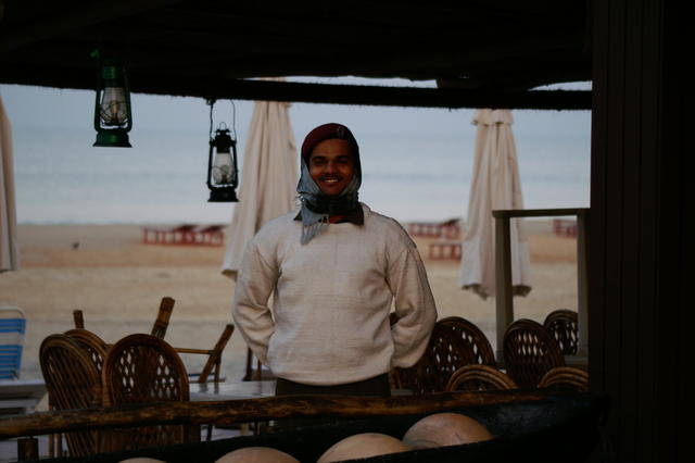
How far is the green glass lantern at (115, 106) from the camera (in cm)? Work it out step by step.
Edges: (114, 64), (112, 147)
Physical size ≈ 26.2 cm
Size in the image = √((114 − 112)² + (147 − 64)²) = 83 px
Focal length ≈ 2890 px
Distance from the camera = focal length × physical size ÷ size in the image = 2890 × 26.2 ÷ 83 = 912.3 cm
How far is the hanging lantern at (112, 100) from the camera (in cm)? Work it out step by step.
Edges: (114, 63), (112, 147)
Physical size ≈ 26.5 cm
Size in the image = √((114 − 112)² + (147 − 63)²) = 84 px
Distance from the camera = focal length × physical size ÷ size in the image = 2890 × 26.5 ÷ 84 = 911.7 cm
